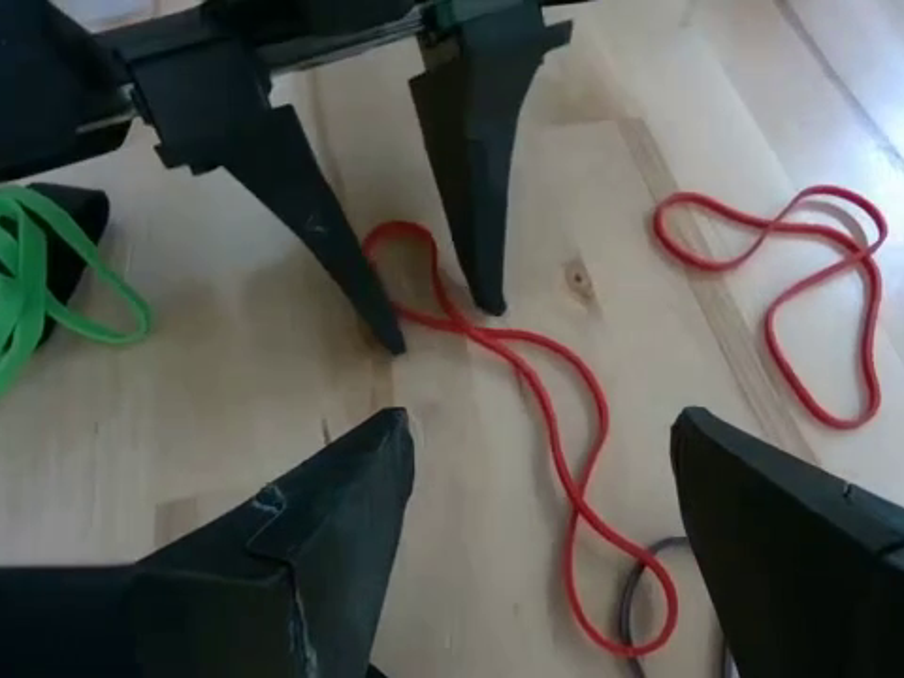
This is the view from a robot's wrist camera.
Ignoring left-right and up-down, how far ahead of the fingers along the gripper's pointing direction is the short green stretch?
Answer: 0.052 m
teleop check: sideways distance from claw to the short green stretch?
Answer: Left by 0.131 m
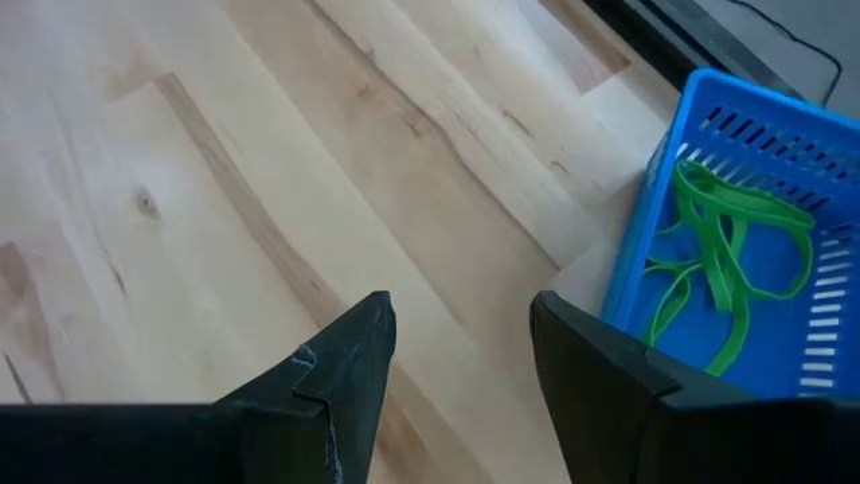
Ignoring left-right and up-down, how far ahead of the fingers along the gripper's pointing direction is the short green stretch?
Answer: 0.110 m
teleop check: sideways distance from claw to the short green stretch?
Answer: Right by 0.140 m
